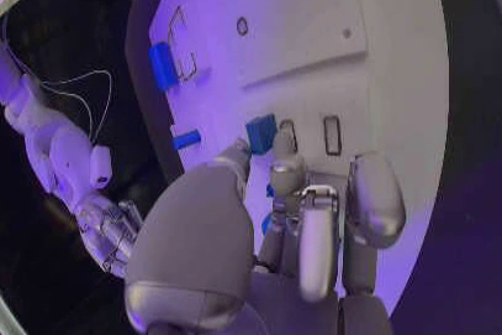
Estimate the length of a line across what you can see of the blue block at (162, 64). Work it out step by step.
Real size ≈ 6.0 cm
Opposite edges: (156, 45), (169, 87)
Size in pixels = √((169 − 156)² + (87 − 45)²) = 44 px
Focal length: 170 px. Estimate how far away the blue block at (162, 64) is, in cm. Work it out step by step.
Distance from the camera = focal length × real size / size in pixels = 170 × 6.0 / 44 = 23.2 cm
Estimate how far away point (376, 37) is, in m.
0.068
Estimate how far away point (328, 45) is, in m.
0.085
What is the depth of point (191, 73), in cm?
17.0
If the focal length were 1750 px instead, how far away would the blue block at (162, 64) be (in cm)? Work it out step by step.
Distance from the camera = focal length × real size / size in pixels = 1750 × 6.0 / 44 = 238.6 cm
